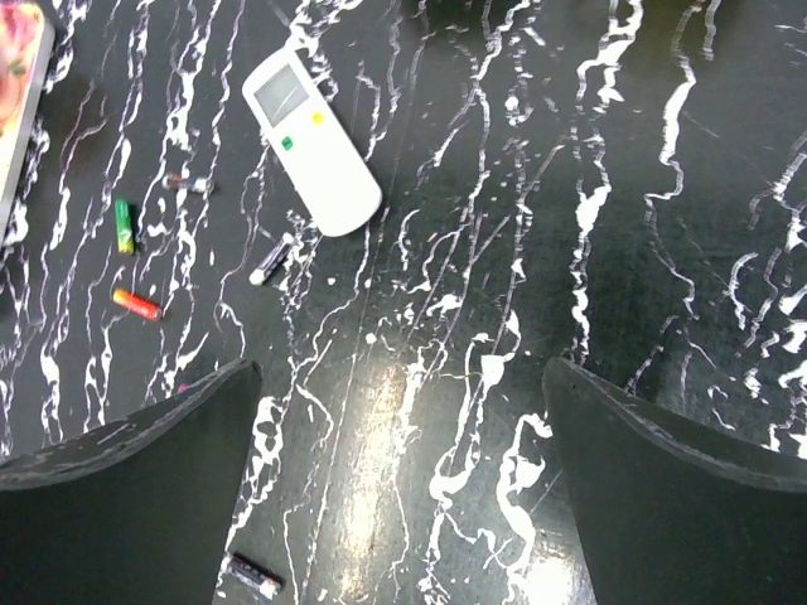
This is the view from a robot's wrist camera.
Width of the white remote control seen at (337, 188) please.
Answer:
~0.047 metres
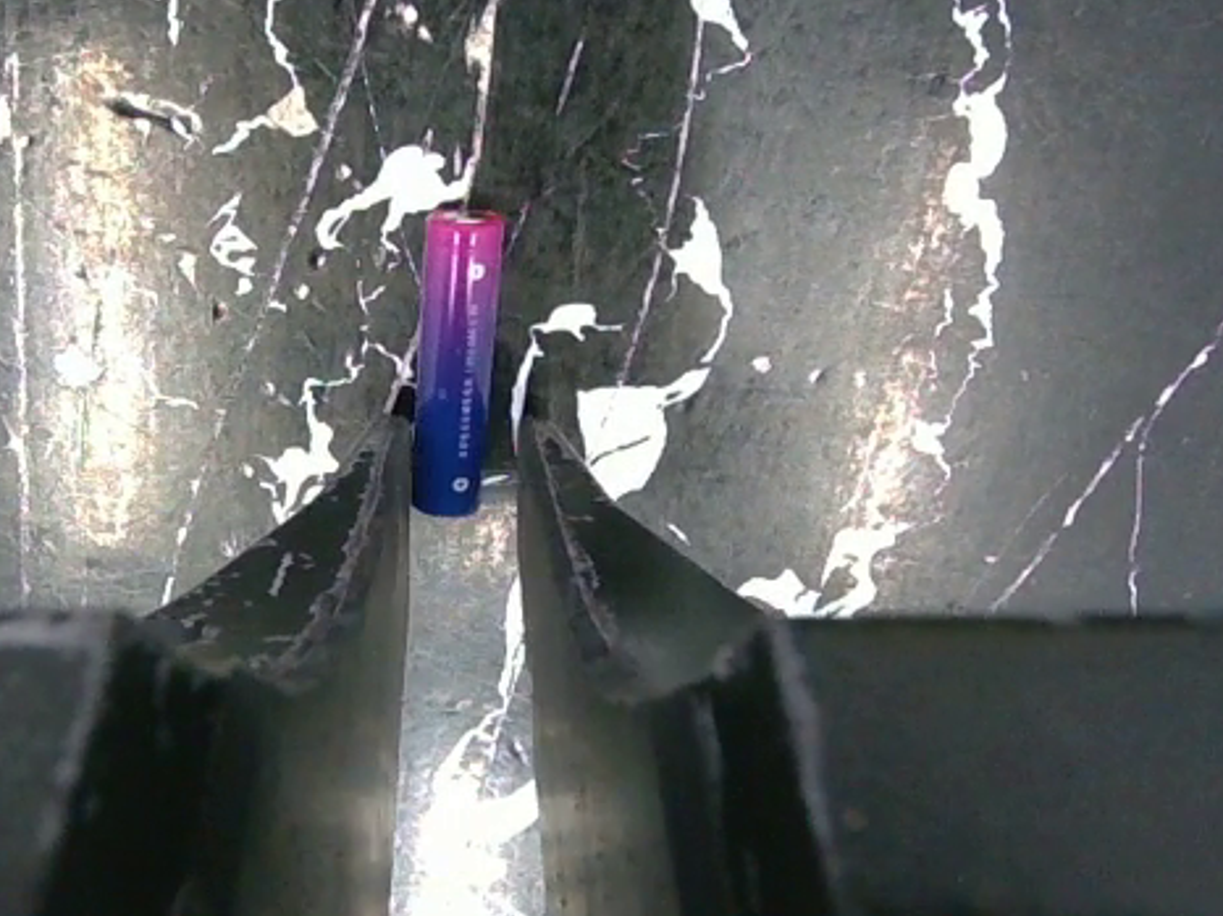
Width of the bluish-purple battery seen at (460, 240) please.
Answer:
~0.010 metres
